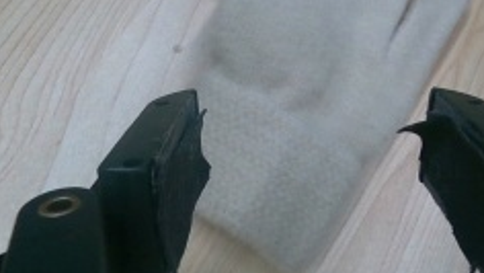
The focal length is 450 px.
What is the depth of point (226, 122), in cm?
17.0
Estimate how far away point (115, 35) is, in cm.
19.6
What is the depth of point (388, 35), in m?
0.209
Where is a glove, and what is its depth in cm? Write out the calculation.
Pixel: (320, 42)
Edges: (220, 3), (404, 119)
Span in pixels = sqrt((404 - 220)**2 + (119 - 3)**2) = 218 px
True span ~ 9.2 cm
Distance = focal length * true span / span in pixels = 450 * 9.2 / 218 = 19.0 cm
